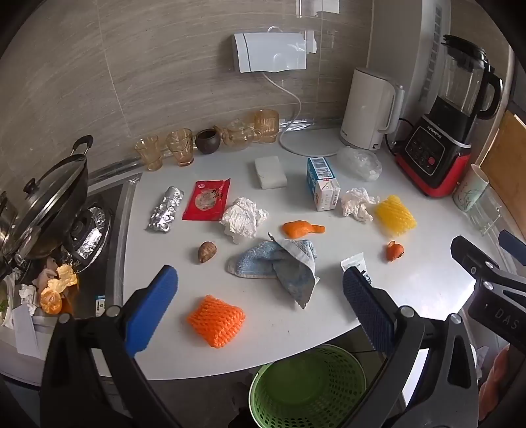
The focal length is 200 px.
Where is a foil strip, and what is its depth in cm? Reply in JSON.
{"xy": [165, 209], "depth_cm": 41.0}
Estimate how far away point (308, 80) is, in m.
0.519
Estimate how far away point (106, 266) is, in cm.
33.2
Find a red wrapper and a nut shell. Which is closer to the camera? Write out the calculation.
Red wrapper: pixel (207, 199), depth ≈ 44.0 cm
Nut shell: pixel (206, 252), depth ≈ 33.7 cm
Compare the depths: 33.7 < 44.0
Answer: nut shell
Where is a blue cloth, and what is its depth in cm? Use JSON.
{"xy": [279, 263], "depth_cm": 32.5}
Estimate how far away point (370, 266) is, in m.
0.330
